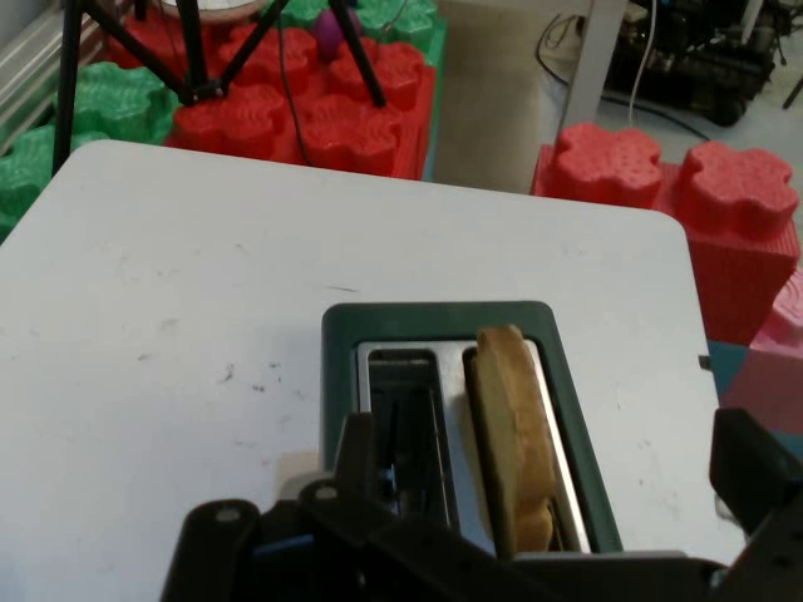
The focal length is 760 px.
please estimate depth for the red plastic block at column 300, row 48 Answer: About 98.4 centimetres
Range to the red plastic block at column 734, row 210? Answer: About 85.4 centimetres
